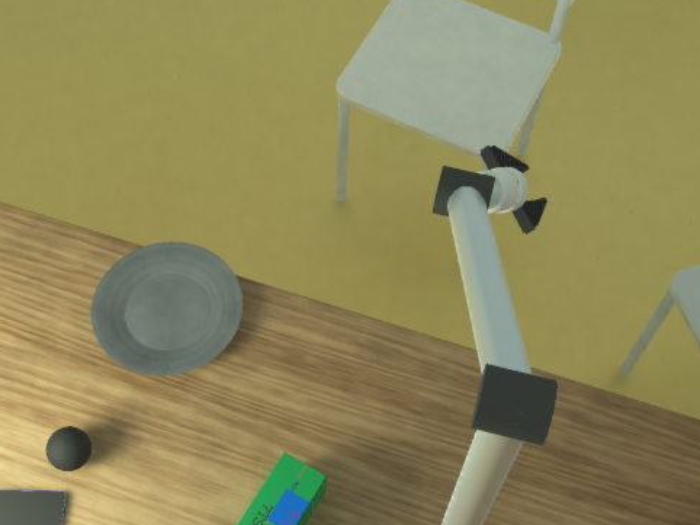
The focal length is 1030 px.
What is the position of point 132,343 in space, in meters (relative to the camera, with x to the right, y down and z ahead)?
(-0.351, 0.132, 1.662)

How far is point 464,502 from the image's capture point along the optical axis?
1074 millimetres

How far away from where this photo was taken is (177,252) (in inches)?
68.50

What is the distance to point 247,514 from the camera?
1461 mm

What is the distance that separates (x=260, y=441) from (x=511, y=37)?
136.8 centimetres

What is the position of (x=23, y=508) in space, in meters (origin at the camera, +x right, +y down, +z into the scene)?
(-0.484, 0.364, 1.522)

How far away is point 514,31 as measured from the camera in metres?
2.548

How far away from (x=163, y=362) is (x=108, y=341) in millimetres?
98

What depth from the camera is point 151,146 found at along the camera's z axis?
291.0cm

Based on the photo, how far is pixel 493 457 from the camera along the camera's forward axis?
936 millimetres

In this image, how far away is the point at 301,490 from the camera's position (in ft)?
4.856

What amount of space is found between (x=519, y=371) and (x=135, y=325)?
0.944 m

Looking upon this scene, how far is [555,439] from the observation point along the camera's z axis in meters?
1.607

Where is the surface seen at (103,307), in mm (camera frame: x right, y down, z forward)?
(-403, 74, 1684)

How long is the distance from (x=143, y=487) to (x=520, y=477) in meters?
0.575

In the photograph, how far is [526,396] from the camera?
852mm
